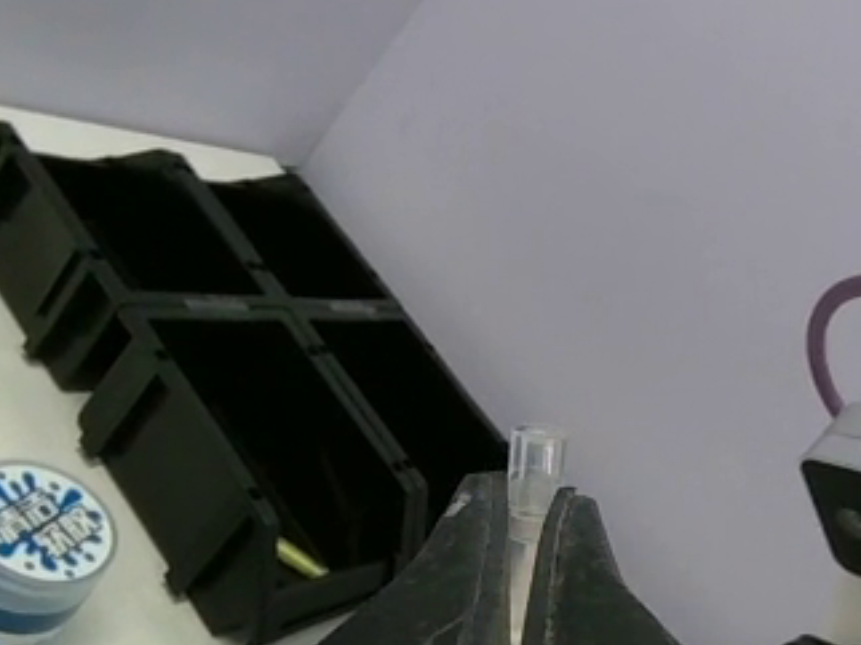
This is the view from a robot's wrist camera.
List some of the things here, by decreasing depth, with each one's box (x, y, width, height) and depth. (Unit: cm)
1. black plastic bin: [209, 171, 181, 129], 76.9 cm
2. black plastic bin: [310, 318, 198, 199], 72.5 cm

